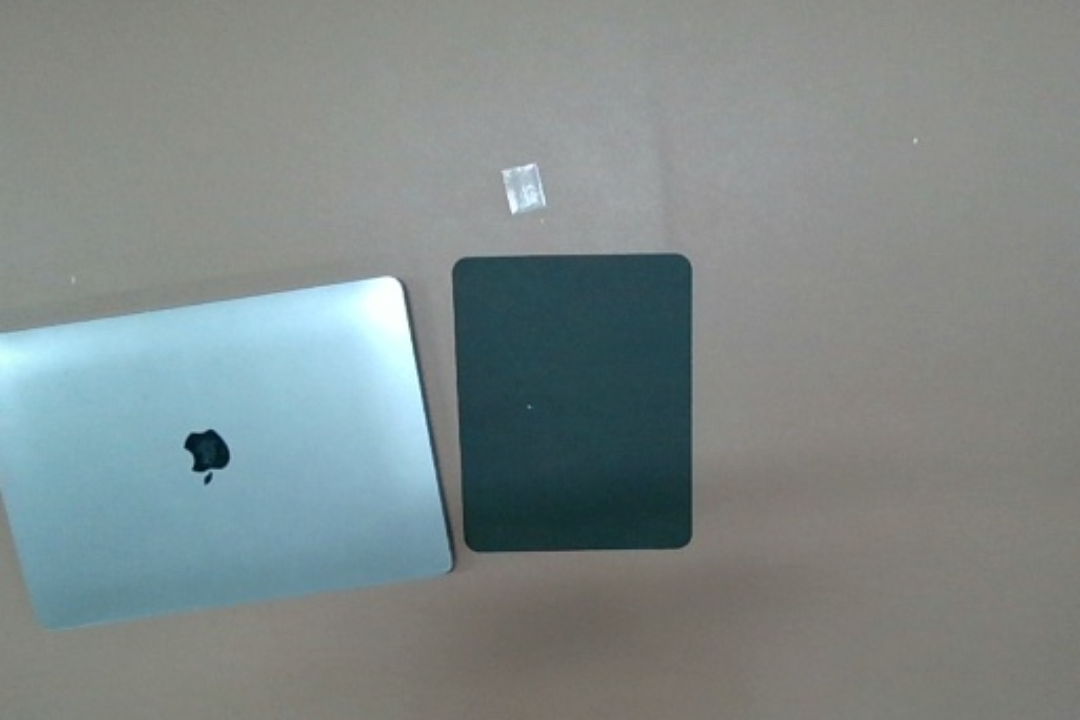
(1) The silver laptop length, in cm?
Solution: 30.0 cm
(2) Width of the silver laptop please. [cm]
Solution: 20.7 cm
